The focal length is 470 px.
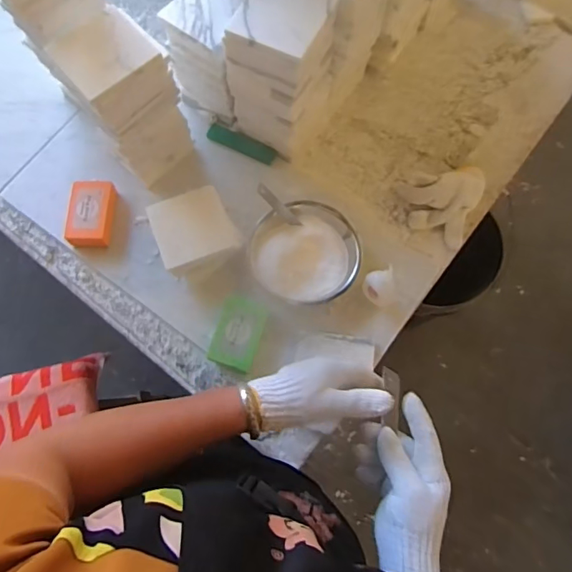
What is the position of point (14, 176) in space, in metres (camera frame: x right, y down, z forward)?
(-0.431, -0.174, 0.712)

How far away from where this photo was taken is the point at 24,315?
146.8 cm

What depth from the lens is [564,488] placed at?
1337mm

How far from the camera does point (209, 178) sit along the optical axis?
728 mm

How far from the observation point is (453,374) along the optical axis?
4.710 ft

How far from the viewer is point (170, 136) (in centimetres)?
66.7

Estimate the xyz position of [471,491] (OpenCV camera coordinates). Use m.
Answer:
(0.504, 0.564, 1.350)

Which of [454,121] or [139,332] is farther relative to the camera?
[454,121]

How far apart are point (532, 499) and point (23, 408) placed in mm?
1281

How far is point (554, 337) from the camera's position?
1.511 meters

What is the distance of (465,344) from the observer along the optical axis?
57.33 inches

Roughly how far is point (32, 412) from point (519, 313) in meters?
1.369

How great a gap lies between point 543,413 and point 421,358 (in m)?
0.374

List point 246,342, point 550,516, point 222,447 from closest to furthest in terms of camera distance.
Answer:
point 246,342, point 222,447, point 550,516

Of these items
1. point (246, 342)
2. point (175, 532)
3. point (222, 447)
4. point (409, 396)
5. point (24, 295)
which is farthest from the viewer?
point (24, 295)

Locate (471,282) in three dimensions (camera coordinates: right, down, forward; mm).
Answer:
(457, -9, 1222)

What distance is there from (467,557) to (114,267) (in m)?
1.210

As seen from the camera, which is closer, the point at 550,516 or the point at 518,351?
the point at 550,516

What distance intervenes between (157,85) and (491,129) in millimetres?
515

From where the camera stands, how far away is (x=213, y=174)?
727 mm

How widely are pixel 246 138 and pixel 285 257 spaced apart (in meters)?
0.216

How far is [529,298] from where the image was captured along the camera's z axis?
1535 millimetres

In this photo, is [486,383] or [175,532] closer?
[175,532]
